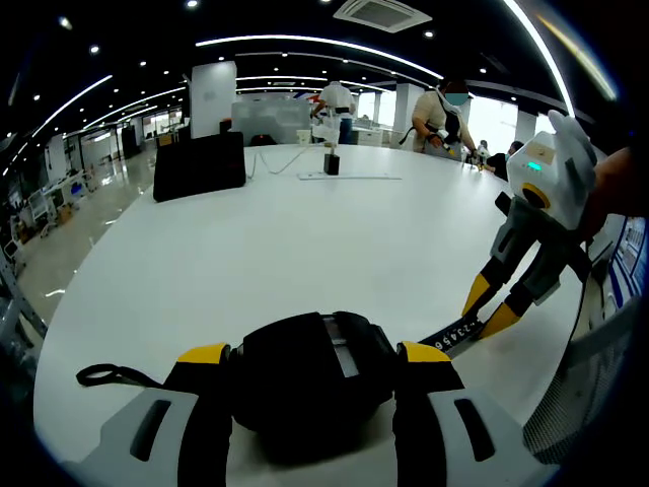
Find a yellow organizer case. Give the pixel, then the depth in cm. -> No yellow organizer case in view, so I can't say.
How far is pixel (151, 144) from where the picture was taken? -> 359.0 centimetres
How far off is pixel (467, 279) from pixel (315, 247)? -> 21.8 centimetres
